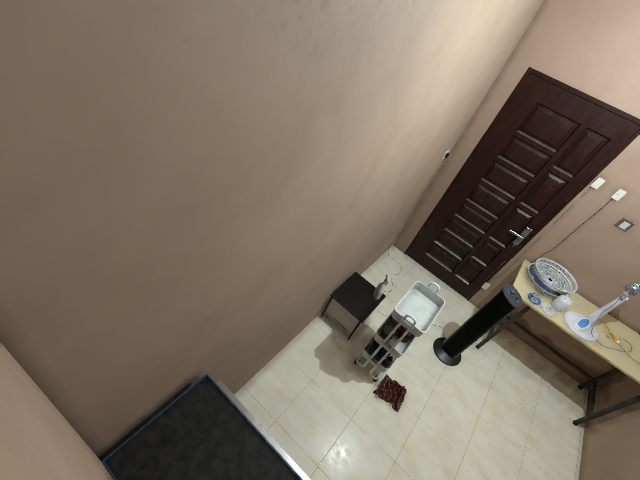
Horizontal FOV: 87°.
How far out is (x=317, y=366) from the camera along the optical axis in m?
2.705

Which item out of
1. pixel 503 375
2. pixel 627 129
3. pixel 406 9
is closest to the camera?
pixel 406 9

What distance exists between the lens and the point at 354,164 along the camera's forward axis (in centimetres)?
144.6

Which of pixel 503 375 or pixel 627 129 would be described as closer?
pixel 627 129

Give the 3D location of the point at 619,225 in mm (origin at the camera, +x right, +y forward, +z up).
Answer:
(2266, 2542, 110)

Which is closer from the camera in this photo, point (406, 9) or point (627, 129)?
point (406, 9)

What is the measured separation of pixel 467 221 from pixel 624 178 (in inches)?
46.43

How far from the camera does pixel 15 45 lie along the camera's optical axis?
39.1 cm

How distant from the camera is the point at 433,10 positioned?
1.135 m

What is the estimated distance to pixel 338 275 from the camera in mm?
2638

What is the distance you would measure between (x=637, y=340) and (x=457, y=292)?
1.463 meters

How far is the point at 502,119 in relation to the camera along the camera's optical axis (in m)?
2.721

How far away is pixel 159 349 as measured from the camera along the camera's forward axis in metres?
1.119

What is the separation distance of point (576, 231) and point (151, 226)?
318.1 centimetres

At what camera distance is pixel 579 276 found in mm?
2880

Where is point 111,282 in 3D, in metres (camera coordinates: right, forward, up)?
(-0.467, 0.752, -0.095)

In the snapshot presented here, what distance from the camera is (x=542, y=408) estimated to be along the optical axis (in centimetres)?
299.5

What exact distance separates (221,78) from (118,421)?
4.090 feet

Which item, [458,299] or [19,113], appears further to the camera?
[458,299]

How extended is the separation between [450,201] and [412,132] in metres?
1.693

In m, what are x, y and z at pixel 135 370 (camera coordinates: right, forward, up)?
(-0.594, 1.081, -0.420)

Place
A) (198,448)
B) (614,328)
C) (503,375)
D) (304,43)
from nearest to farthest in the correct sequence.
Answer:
(304,43), (198,448), (614,328), (503,375)

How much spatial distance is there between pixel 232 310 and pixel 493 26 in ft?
6.346
